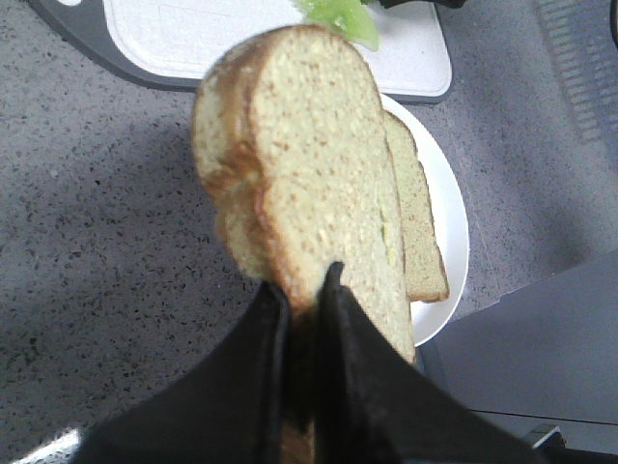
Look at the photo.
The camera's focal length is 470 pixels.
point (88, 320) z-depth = 223 mm
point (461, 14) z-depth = 485 mm
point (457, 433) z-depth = 62 mm
